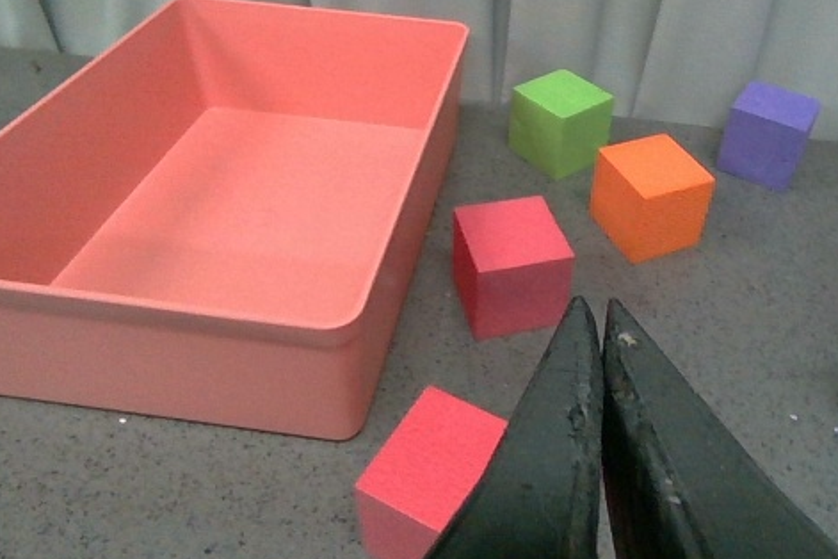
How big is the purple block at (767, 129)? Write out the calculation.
Actual size ≈ 8.1 cm
Edge pixels: (750, 181), (782, 88)
Apparent size = √((782 − 750)² + (181 − 88)²) = 98 px
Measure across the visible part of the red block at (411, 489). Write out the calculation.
Actual size ≈ 7.8 cm
Edge pixels: (368, 550), (470, 406)
Apparent size = √((470 − 368)² + (550 − 406)²) = 176 px
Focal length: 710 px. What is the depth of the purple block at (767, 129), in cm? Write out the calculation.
Distance from the camera = focal length × actual size / apparent size = 710 × 8.1 / 98 = 58.7 cm
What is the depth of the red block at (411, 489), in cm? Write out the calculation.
Distance from the camera = focal length × actual size / apparent size = 710 × 7.8 / 176 = 31.5 cm
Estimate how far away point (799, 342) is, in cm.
45.7
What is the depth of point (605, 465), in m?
0.085
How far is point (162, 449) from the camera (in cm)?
36.3
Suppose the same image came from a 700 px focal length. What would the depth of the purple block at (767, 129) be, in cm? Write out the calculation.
Distance from the camera = focal length × actual size / apparent size = 700 × 8.1 / 98 = 57.9 cm
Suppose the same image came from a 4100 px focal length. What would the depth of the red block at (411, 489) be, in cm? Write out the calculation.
Distance from the camera = focal length × actual size / apparent size = 4100 × 7.8 / 176 = 181.7 cm
